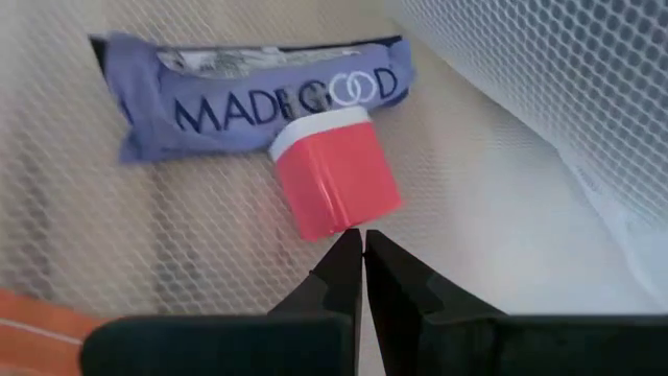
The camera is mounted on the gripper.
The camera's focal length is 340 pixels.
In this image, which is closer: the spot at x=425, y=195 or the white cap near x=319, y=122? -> the white cap near x=319, y=122
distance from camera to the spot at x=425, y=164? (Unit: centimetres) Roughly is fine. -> 17 cm
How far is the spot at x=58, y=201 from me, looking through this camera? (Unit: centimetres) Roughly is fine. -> 10 cm
